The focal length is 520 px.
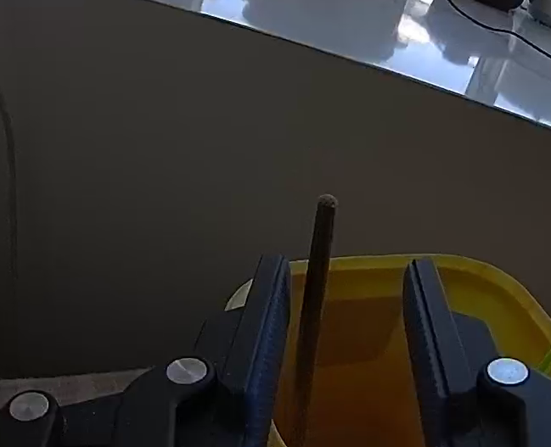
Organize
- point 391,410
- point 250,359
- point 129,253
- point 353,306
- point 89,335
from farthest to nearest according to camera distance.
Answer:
1. point 89,335
2. point 129,253
3. point 391,410
4. point 353,306
5. point 250,359

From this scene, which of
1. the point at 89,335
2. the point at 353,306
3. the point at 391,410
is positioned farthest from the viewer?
the point at 89,335

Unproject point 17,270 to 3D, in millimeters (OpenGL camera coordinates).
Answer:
(-245, -52, -453)

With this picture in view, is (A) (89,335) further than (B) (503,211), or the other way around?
(A) (89,335)

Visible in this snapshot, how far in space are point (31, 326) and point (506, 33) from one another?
0.625 meters

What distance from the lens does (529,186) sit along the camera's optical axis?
322 millimetres

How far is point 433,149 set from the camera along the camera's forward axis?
1.053 feet

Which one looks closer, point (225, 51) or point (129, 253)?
point (225, 51)

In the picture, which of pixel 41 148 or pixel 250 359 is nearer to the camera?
pixel 250 359

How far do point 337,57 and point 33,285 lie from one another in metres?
0.353

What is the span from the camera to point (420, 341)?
0.307 feet

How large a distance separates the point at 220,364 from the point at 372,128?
259 mm

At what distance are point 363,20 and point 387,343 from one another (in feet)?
0.863

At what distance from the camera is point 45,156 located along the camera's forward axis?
1.247ft

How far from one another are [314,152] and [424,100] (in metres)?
0.078

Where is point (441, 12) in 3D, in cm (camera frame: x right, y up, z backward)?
(18.7, 23.9, -54.1)

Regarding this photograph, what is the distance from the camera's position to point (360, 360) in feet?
0.868

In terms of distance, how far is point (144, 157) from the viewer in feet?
1.188

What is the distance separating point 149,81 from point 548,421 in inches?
12.47

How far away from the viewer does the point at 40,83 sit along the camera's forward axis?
0.347m

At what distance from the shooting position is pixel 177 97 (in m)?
0.333

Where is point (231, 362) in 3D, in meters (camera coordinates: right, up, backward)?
(-0.008, -0.023, -0.085)

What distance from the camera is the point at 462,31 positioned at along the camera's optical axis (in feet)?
1.573
